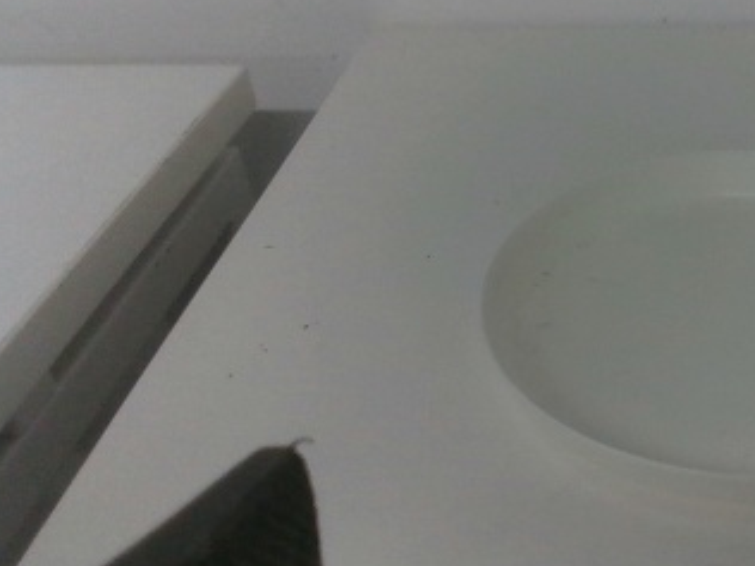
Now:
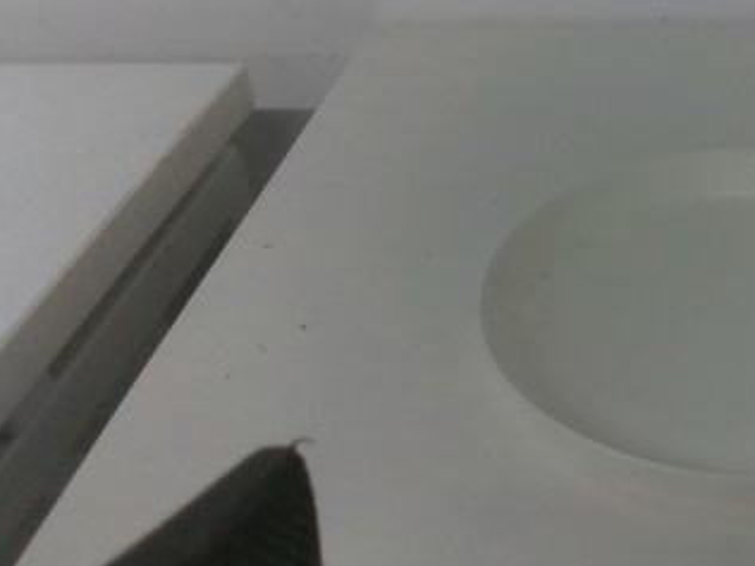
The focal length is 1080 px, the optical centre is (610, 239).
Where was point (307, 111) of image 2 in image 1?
[308, 112]
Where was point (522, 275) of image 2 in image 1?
[523, 276]
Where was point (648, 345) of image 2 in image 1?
[649, 345]
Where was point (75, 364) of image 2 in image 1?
[77, 364]
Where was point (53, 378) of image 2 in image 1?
[55, 378]
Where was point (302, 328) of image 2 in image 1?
[303, 328]
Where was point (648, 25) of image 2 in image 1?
[649, 26]
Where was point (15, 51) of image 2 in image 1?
[17, 52]
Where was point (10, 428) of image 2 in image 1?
[12, 428]
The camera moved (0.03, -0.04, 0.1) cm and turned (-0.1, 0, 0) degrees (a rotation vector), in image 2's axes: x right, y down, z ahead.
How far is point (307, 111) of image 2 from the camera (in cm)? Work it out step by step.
In image 1: (308, 112)
Lens distortion: small
Without the rotation = (308, 112) rotated by (0.1, 0, 0) degrees = (308, 110)
Disparity in x = 308 − 307 = 1 px, too small to triangulate
Estimated depth ≈ 64.5 cm
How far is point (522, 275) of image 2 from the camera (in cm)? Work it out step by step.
In image 1: (523, 276)
Lens distortion: small
Without the rotation = (523, 276) rotated by (0.1, 0, 0) degrees = (523, 274)
Disparity in x = 523 − 522 = 1 px, too small to triangulate
Estimated depth ≈ 40.7 cm
